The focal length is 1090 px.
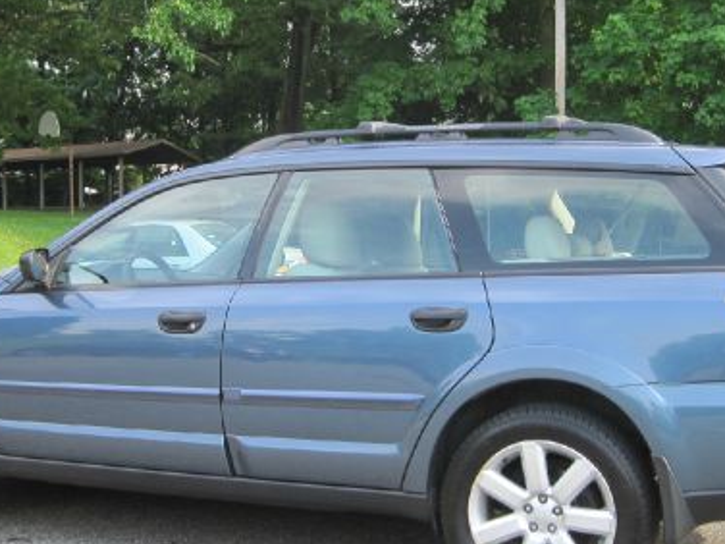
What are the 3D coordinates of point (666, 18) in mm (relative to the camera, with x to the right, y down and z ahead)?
(6963, -5814, 24803)

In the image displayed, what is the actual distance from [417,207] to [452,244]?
0.74 feet

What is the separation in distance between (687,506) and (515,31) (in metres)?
28.3

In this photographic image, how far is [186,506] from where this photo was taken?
17.6 ft

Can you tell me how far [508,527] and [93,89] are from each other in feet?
201

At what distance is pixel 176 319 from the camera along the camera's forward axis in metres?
4.33

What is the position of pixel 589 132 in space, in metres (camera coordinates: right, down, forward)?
(0.94, -0.58, 4.49)

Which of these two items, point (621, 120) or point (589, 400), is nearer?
point (589, 400)

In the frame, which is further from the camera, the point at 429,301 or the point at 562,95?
the point at 562,95

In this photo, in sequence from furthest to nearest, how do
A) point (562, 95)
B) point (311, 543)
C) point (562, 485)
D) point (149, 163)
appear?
point (149, 163), point (562, 95), point (311, 543), point (562, 485)

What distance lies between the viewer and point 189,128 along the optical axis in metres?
63.0

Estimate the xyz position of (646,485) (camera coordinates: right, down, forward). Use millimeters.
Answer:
(982, 734, 3830)

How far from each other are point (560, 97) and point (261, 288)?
1954 centimetres

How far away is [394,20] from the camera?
27.0 m

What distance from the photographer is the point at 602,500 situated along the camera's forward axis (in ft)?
12.7

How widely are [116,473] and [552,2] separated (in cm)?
2655

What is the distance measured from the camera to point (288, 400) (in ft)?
13.6

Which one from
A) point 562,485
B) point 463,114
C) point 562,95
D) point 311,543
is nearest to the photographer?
point 562,485

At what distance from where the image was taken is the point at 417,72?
95.4 feet

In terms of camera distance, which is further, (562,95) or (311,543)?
(562,95)

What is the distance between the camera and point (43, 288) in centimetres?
471

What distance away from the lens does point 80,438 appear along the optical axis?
454 cm

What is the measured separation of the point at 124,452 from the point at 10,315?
0.81m
